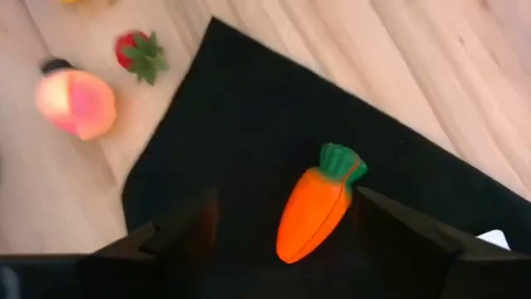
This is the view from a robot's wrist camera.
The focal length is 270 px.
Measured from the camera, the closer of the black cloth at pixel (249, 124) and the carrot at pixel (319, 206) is the carrot.
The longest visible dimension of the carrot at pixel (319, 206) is 9.3 cm.
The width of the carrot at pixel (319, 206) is 3.9 cm.
